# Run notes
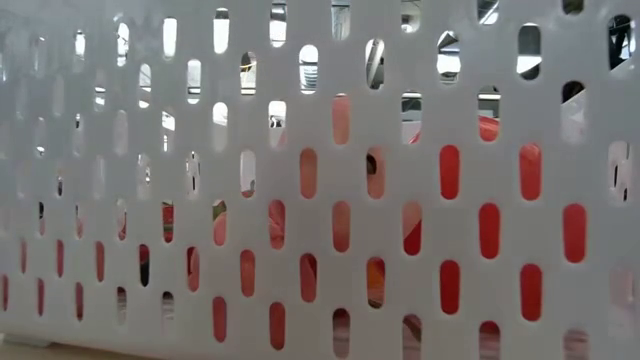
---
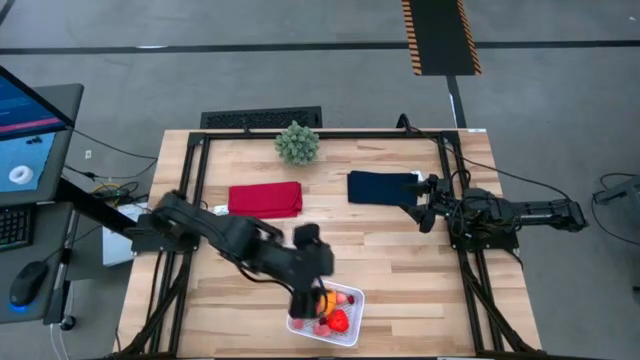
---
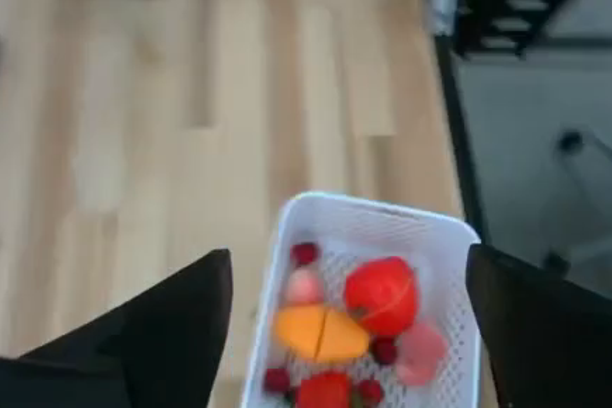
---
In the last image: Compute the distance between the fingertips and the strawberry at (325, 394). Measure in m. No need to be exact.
0.26
